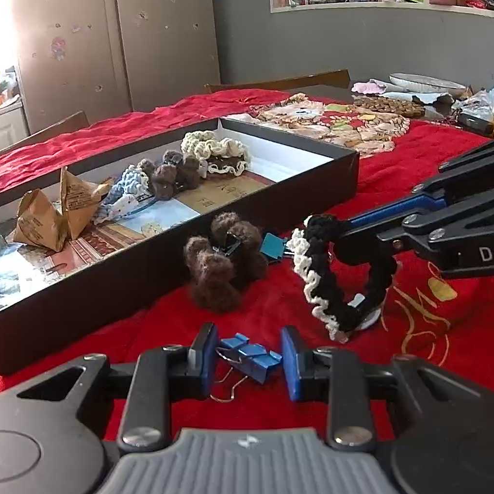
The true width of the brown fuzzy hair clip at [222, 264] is 5.4 cm.
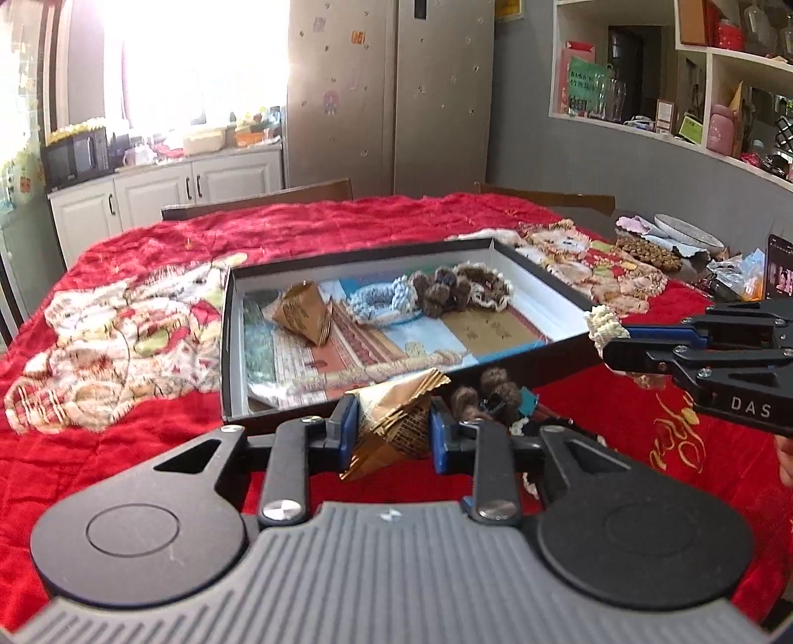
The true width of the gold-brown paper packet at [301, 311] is 4.8 cm.
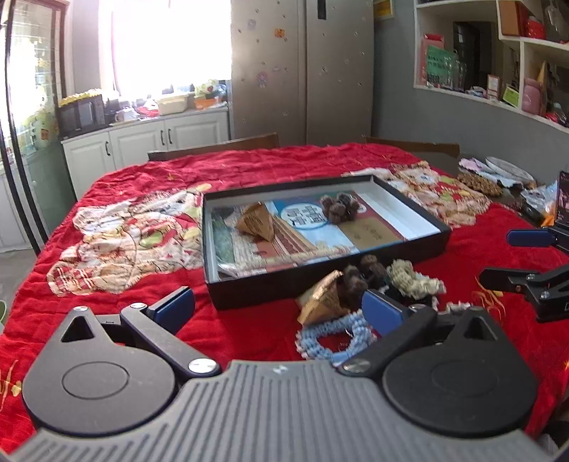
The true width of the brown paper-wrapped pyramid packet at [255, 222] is 4.4 cm.
